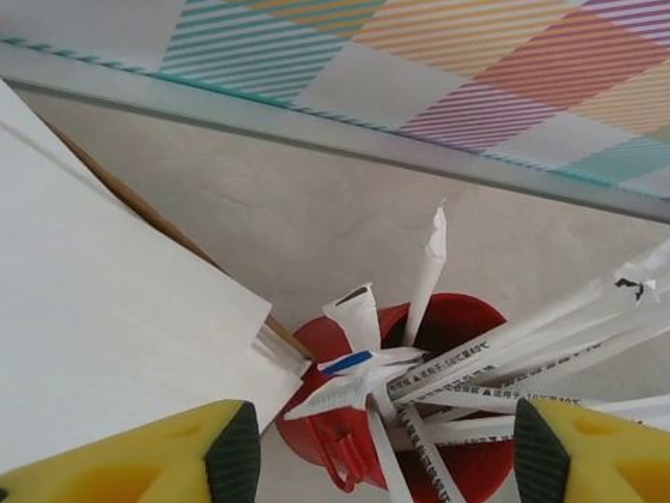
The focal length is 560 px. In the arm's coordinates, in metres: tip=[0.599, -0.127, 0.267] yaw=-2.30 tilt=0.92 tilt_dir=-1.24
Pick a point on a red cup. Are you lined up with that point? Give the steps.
Red cup: at (335, 441)
Spot straight below the gripper: (137, 409)
Gap right in the image ≈ 0.069 m
Gap up in the image ≈ -0.014 m
Image right, in the arm's axes = (cos(yaw), sin(yaw)) = (cos(-2.30), sin(-2.30)) = (-0.666, -0.746)
Image up, in the arm's axes = (-sin(yaw), cos(yaw)) = (0.746, -0.666)
Move = gap right × image right + gap up × image up = 0.069 × (-0.666, -0.746) + (-0.014) × (0.746, -0.666) = (-0.056, -0.042) m
New position = tip + move = (0.599, -0.127) + (-0.056, -0.042) = (0.543, -0.169) m
Distance to move = √((-0.056)² + (-0.042)²) = 0.070 m
Lined up (within 0.02 m)? 0.070 ≥ 0.02, so no
